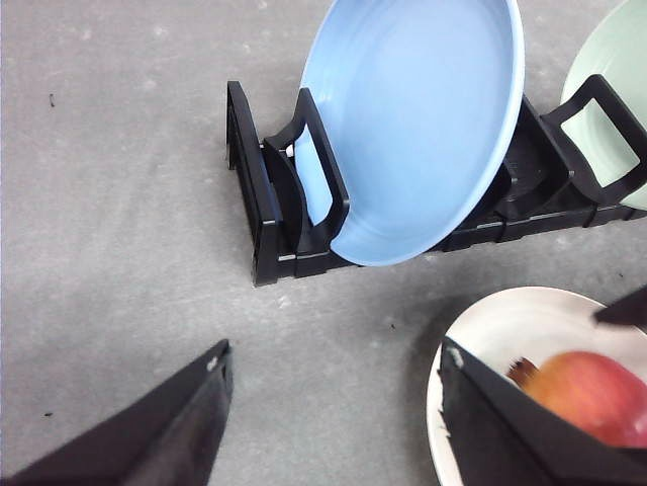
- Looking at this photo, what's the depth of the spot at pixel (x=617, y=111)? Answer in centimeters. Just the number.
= 39.6
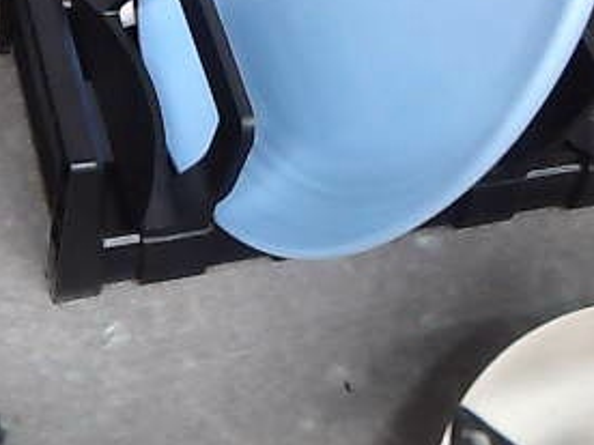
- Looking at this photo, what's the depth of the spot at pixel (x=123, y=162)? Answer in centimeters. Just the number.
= 33.5
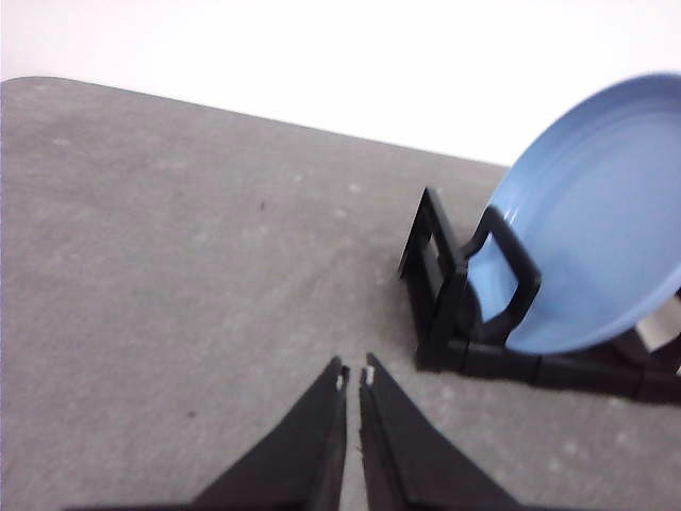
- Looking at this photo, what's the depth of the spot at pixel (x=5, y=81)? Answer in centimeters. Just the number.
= 60.9
